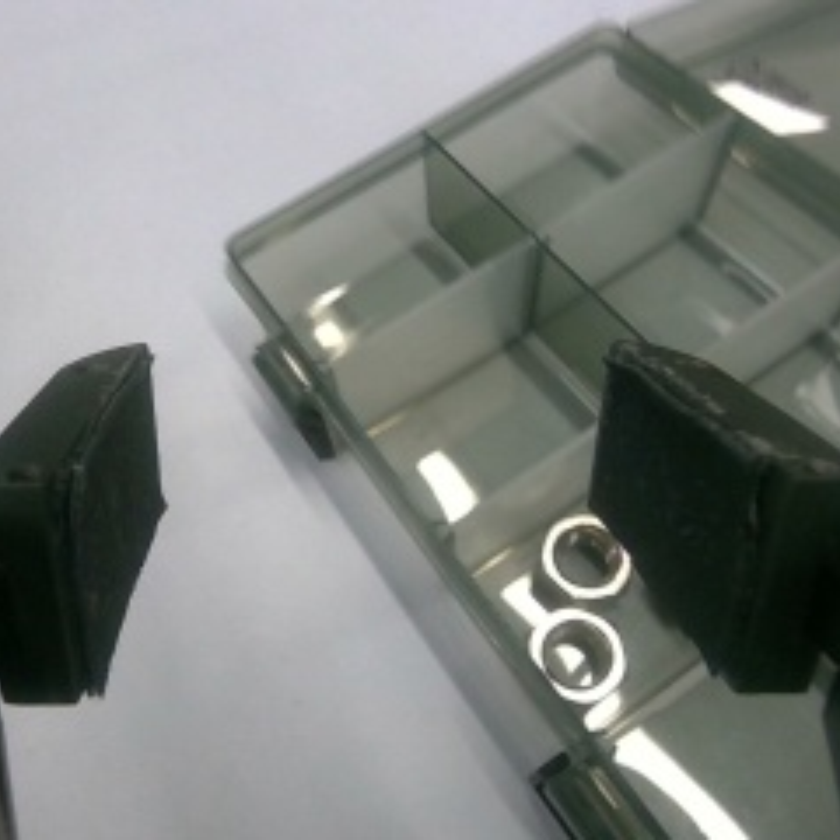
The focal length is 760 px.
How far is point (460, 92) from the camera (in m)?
0.272
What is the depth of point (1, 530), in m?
0.071
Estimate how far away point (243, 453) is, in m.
0.218
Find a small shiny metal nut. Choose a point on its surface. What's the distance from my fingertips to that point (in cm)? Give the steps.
Where the fingertips would meet: pixel (384, 464), depth ~ 11.2 cm
Small shiny metal nut: pixel (575, 530), depth ~ 18.9 cm
Forward = object depth - fingertip depth = 18.9 - 11.2 = 7.7 cm
Right of the fingertips ~ 5.4 cm
Down from the fingertips ~ 2.1 cm
Distance = sqrt(forward**2 + right**2 + down**2) = sqrt(7.7**2 + 5.4**2 + 2.1**2) = 9.6 cm
